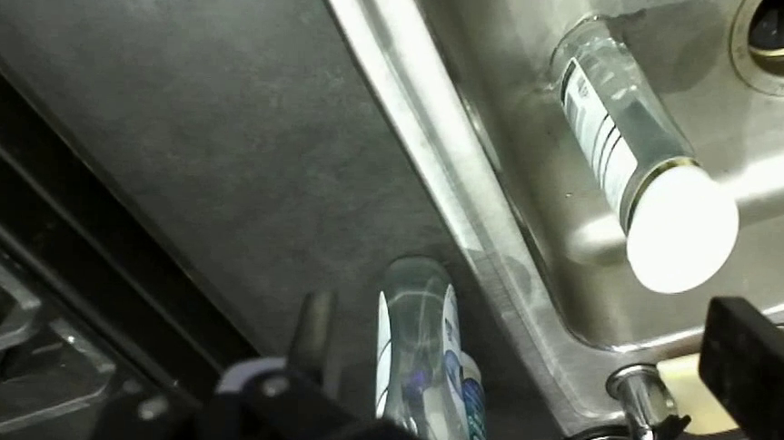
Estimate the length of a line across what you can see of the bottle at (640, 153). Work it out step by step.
Real size ≈ 5.6 cm
Edges: (594, 173), (683, 135)
Apparent size = √((683 - 594)² + (173 - 135)²) = 97 px
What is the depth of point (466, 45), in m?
0.45
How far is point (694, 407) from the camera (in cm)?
50.6
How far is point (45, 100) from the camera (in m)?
0.38
